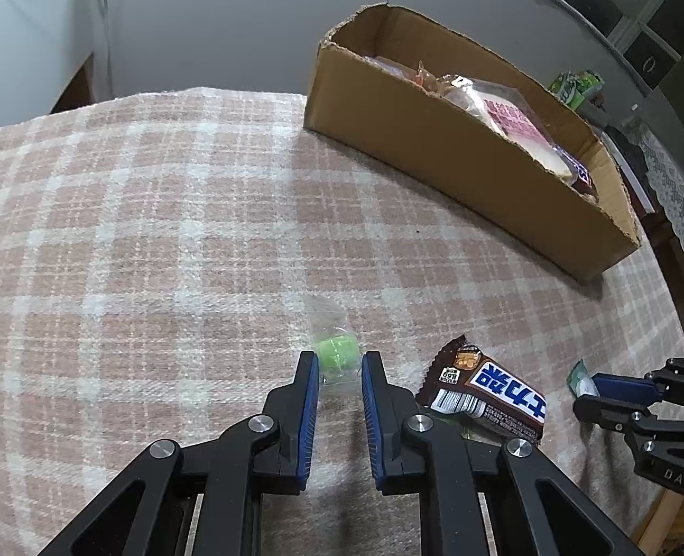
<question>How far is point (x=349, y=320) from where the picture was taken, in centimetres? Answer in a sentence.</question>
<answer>Measured from the camera, point (x=349, y=320) is 14.8 centimetres away.</answer>
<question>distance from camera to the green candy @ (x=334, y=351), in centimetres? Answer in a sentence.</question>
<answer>The depth of the green candy @ (x=334, y=351) is 12.6 centimetres.</answer>
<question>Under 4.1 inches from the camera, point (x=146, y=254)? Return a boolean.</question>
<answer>false</answer>
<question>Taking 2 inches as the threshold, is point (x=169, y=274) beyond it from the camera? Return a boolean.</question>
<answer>true</answer>
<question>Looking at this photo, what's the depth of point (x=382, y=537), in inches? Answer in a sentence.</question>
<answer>The distance from the camera to point (x=382, y=537) is 4.2 inches.</answer>
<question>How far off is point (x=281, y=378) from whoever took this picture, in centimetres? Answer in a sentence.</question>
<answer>Looking through the camera, point (x=281, y=378) is about 12.8 centimetres away.</answer>
